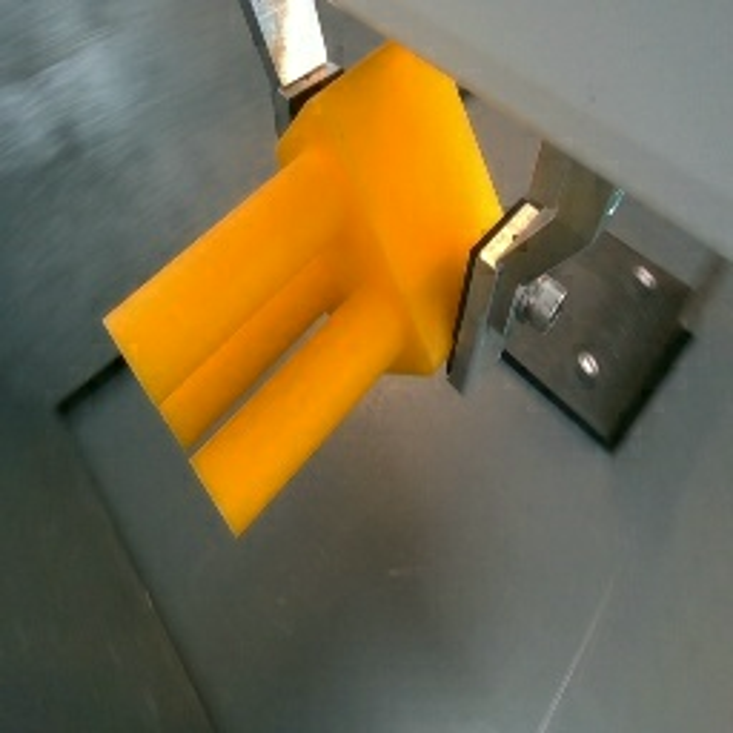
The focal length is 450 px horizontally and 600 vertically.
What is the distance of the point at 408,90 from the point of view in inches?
4.68

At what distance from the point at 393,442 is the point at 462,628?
3.03 inches

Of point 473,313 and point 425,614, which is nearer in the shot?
point 473,313

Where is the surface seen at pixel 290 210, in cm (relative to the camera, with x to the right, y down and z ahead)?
(-1.6, -2.8, 10.7)

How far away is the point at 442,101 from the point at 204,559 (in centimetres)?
18.0

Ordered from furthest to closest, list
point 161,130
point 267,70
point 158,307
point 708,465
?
point 161,130 → point 708,465 → point 267,70 → point 158,307

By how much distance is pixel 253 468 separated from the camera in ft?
0.337

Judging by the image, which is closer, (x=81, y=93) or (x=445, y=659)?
(x=445, y=659)

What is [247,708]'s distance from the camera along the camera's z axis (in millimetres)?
184

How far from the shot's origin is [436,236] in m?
0.122

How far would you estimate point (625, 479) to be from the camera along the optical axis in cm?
23.3

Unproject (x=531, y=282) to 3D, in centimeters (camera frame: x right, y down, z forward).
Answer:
(4.1, -1.5, 10.5)

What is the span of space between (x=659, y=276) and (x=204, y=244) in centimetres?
30.0

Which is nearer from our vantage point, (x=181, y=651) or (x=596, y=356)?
(x=181, y=651)

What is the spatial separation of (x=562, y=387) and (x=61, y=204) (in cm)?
28.8

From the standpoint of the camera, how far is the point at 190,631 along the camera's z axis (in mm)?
198

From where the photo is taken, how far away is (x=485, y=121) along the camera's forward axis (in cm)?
38.8

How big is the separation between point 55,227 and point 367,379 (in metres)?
0.218

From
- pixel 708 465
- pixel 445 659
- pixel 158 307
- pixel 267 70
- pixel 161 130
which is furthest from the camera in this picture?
pixel 161 130

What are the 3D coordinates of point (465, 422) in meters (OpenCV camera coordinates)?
(0.059, 0.022, 0.248)

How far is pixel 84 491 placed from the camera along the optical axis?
0.707ft

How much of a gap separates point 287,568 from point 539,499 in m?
0.128

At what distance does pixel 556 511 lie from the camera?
22.4 cm
